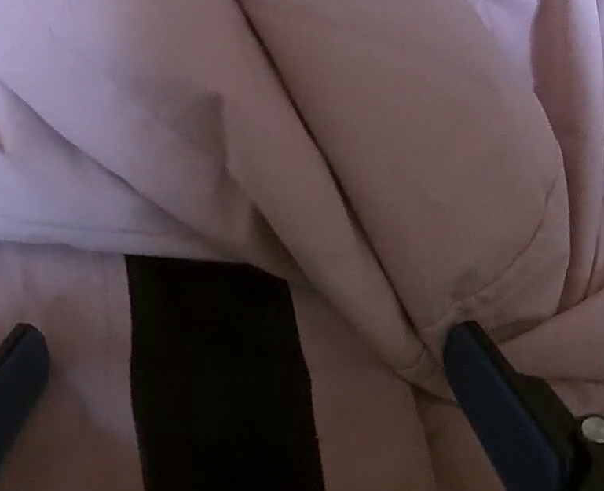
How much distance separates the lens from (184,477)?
9.8 centimetres

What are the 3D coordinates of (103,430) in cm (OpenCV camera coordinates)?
(-4.4, 4.3, 9.8)

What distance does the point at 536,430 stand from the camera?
76 mm

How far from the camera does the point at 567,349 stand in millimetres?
117

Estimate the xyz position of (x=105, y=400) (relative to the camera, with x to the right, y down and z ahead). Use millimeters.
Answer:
(-44, 37, 102)

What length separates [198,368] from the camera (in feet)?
0.37

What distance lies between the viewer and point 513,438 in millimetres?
83

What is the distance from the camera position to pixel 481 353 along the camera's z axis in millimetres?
98

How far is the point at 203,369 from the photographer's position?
11.3cm

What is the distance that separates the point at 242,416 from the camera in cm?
11.0

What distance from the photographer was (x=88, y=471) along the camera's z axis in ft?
0.30

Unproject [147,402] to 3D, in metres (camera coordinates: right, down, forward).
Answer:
(-0.035, 0.038, 0.105)
